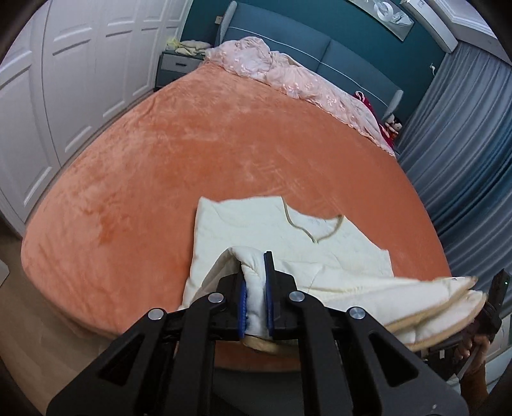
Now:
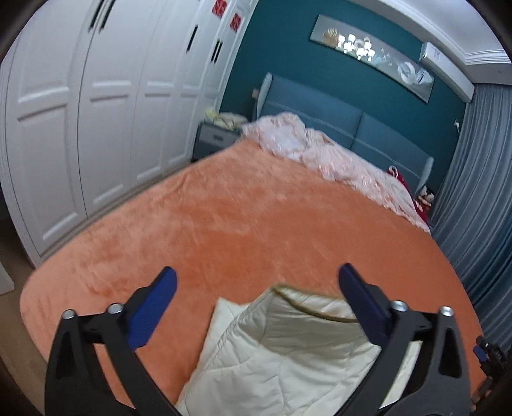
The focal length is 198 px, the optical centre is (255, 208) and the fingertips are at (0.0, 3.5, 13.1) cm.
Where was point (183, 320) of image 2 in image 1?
[169, 216]
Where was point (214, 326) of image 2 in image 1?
[201, 221]
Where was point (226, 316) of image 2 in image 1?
[209, 212]
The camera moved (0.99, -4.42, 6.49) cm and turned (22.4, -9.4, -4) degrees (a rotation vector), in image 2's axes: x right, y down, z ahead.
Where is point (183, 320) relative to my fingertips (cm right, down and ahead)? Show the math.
Same point in image 1: (169, 216)
Lens distortion: too large to triangulate
Depth by eye ≈ 27.0 cm
Right of the camera ≈ -11.8 cm
Down from the camera ≈ 18.2 cm
From the fingertips = (right, down, depth) - fingertips = (-11.8, 18.2, 27.0) - (0.0, 3.5, 13.1) = (-11.8, 14.7, 13.9) cm
Between the fingers? no
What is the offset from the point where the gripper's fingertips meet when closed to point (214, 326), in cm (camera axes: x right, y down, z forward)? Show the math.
Same point in image 1: (201, 221)
Lens distortion: too large to triangulate
Depth by eye ≈ 27.5 cm
Right of the camera ≈ -6.6 cm
Down from the camera ≈ 19.2 cm
From the fingertips = (right, down, depth) - fingertips = (-6.6, 19.2, 27.5) - (0.0, 3.5, 13.1) = (-6.6, 15.7, 14.4) cm
Between the fingers? no
